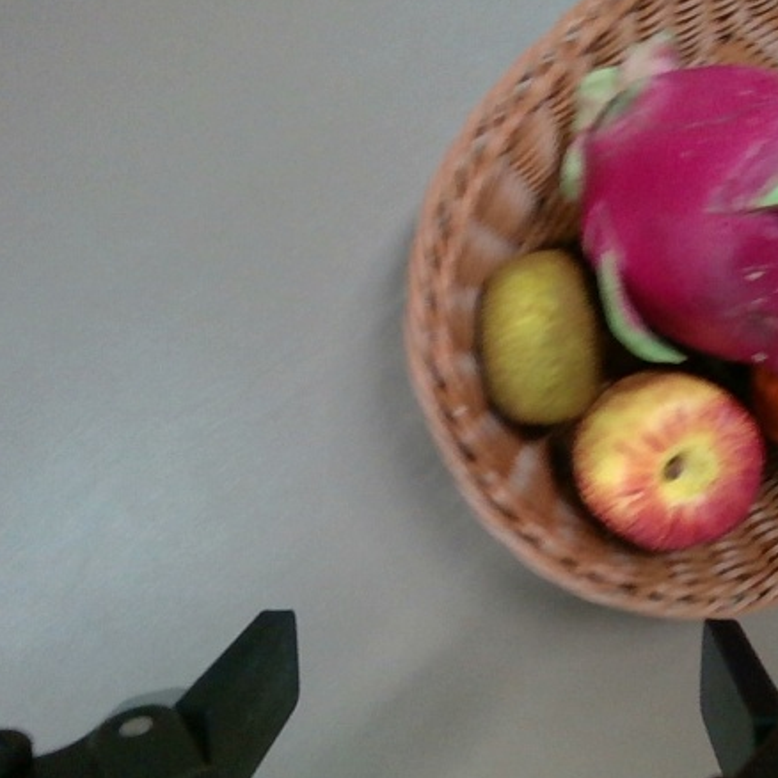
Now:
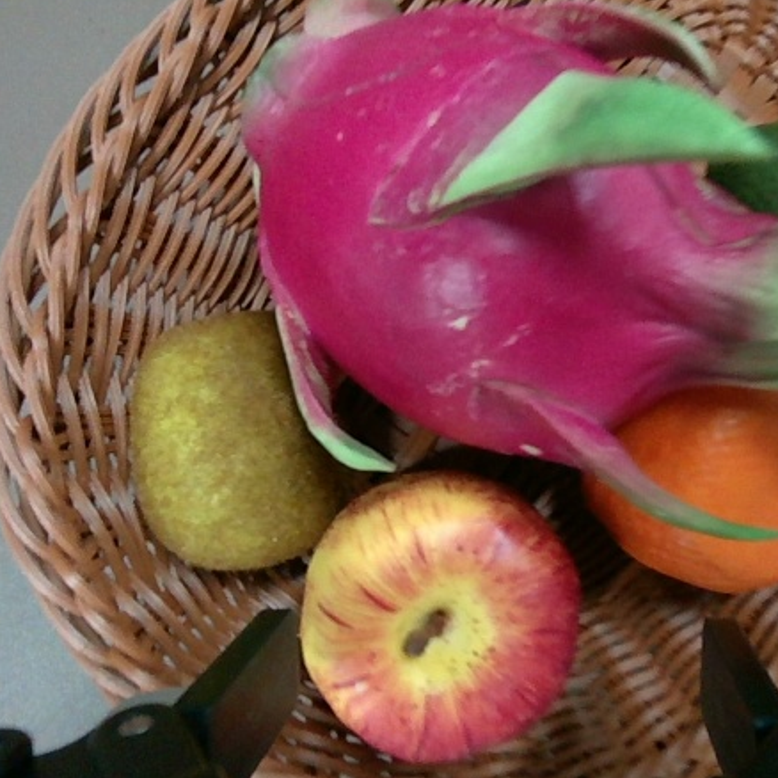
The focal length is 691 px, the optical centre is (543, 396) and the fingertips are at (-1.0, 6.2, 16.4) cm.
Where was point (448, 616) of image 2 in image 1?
[683, 460]
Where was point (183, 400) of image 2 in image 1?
[535, 306]
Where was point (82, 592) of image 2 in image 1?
[460, 420]
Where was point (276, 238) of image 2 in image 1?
[619, 210]
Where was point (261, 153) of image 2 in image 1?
[609, 154]
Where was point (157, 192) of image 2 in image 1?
[506, 166]
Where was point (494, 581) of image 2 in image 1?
[722, 438]
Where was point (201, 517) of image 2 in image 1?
[539, 383]
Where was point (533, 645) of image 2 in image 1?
[741, 480]
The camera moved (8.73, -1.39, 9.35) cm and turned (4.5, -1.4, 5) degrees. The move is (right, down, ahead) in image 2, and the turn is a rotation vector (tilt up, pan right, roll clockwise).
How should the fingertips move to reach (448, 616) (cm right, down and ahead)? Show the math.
In image 1: (683, 460)
Lens distortion: small
With the camera's turn undone = (683, 460) rotated by (-4.5, 1.4, -5) degrees = (710, 502)
Shift in x = 710 - 448 = 262 px
Pixels from centre = 710 - 543 = 167 px
Depth = (focal length * move right - pixels from centre * move ahead) / shift = (691 * 8.73 - 167 * 9.35) / 262 = (6032.43 - 1561.45) / 262 = 4470.98 / 262 = 17.1 cm
Right of the camera = (x - centre x) * depth / focal length = (448 - 543) * 17.1 / 691 = -2.4 cm
Down from the camera = (y - centre y) * depth / focal length = (616 - 396) * 17.1 / 691 = 5.4 cm
Offset = (right, down, depth) - fingertips = (-2.4, 5.4, 17.1) - (-1.0, 6.2, 16.4) = (-1.4, -0.8, 0.7) cm
Between the fingers? maybe
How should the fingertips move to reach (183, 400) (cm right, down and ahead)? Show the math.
In image 1: (535, 306)
Lens distortion: small
With the camera's turn undone = (535, 306) rotated by (-4.5, 1.4, -5) degrees = (546, 361)
Shift in x = 546 - 183 = 363 px
Pixels from centre = 546 - 543 = 3 px
Depth = (focal length * move right - pixels from centre * move ahead) / shift = (691 * 8.73 - 3 * 9.35) / 363 = (6032.43 - 28.05) / 363 = 6004.38 / 363 = 16.5 cm
Right of the camera = (x - centre x) * depth / focal length = (183 - 543) * 16.5 / 691 = -8.6 cm
Down from the camera = (y - centre y) * depth / focal length = (400 - 396) * 16.5 / 691 = 0.1 cm
Offset = (right, down, depth) - fingertips = (-8.6, 0.1, 16.5) - (-1.0, 6.2, 16.4) = (-7.6, -6.1, 0.1) cm
Between the fingers? no
